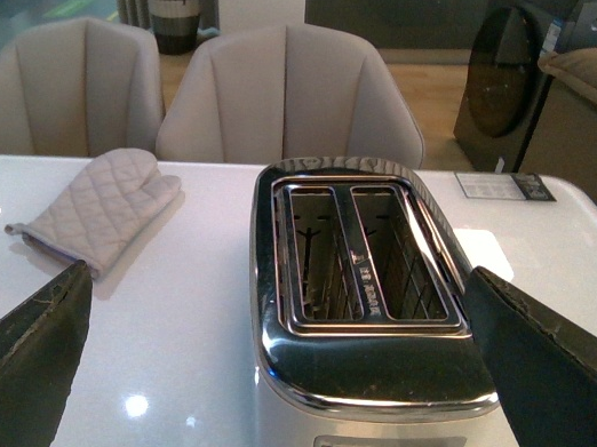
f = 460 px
fingertip plane to the toaster: 9.5 centimeters
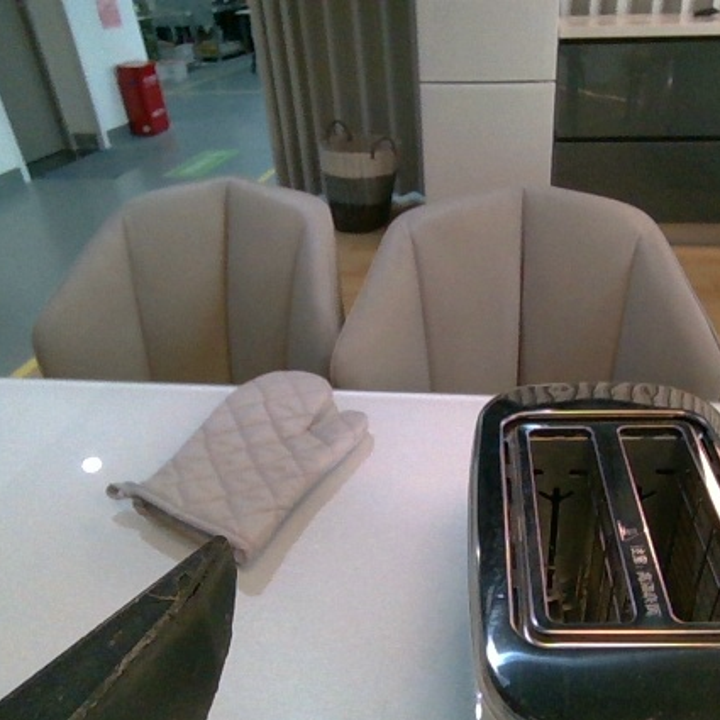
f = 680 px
fingertip plane to the toaster: 9.7 centimeters
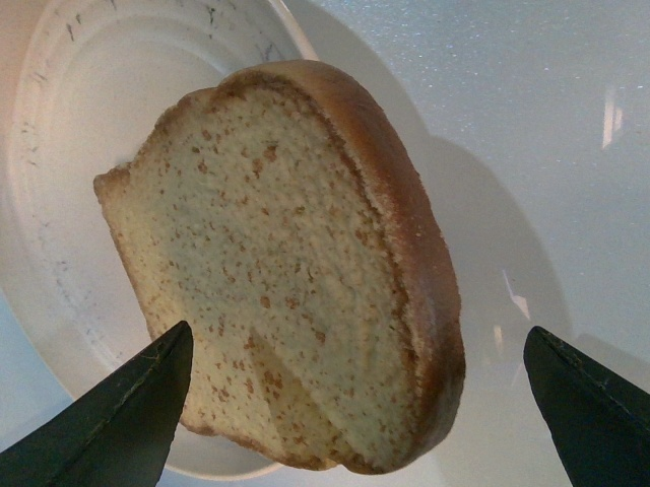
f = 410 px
fingertip plane to the bread: 1.4 centimeters
